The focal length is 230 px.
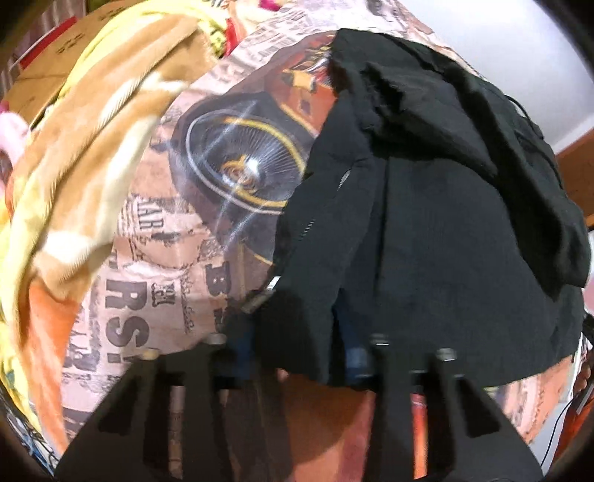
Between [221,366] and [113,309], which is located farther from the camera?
[113,309]

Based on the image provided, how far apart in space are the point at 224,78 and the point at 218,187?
0.12 m

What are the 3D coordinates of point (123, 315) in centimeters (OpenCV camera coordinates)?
(-9.6, 4.2, 9.4)

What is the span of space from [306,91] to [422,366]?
0.729 feet

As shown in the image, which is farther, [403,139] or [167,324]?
[403,139]

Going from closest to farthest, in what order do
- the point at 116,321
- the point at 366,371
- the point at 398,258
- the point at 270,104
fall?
the point at 366,371
the point at 116,321
the point at 398,258
the point at 270,104

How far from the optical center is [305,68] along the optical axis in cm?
20.9

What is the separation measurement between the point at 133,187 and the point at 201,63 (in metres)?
0.13

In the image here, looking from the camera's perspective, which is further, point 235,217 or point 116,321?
point 235,217

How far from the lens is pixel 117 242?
0.11 m

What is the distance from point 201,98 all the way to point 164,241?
11.1 centimetres

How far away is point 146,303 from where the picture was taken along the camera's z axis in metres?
0.10

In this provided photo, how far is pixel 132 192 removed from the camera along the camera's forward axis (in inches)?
4.43

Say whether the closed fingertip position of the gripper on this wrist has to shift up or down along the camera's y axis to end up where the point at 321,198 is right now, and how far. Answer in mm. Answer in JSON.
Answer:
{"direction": "up", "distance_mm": 62}

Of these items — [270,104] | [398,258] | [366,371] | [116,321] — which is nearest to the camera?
[366,371]

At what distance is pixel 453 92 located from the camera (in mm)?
183

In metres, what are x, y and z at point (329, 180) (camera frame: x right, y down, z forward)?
(0.022, -0.042, 0.156)

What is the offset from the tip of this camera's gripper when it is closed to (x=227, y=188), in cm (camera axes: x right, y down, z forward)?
(-4.5, -6.8, 0.9)

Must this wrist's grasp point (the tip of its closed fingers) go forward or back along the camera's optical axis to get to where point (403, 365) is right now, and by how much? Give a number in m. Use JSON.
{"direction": "back", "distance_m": 0.069}

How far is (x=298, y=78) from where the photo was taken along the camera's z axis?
19.3 cm

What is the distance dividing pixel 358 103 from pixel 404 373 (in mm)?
201

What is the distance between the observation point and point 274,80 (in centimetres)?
17.8

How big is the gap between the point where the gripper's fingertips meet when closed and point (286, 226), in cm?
4.4

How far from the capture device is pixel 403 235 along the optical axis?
5.40 inches

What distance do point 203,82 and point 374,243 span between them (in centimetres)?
18.7

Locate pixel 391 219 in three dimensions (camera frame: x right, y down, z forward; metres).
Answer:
(0.062, -0.013, 0.142)

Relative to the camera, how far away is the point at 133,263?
0.11m
